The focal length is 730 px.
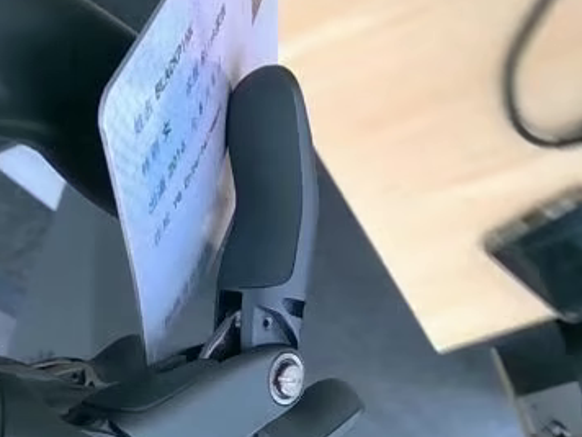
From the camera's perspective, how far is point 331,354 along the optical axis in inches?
86.42

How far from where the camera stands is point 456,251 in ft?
1.64

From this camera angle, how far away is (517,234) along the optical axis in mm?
481

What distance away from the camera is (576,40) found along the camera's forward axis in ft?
1.22

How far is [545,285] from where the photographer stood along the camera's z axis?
0.52 meters

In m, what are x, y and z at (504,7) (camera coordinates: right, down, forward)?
(0.097, -0.097, 0.349)

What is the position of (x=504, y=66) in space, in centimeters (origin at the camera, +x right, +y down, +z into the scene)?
(10.5, -7.6, 37.8)

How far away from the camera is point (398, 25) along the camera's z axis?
13.65 inches

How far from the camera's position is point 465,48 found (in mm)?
364

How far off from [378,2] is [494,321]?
0.32 m

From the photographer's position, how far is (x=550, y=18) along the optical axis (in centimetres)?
35.8

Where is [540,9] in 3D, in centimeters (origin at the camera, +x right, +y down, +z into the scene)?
(11.4, -9.7, 35.2)

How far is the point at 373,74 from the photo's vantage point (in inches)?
14.55
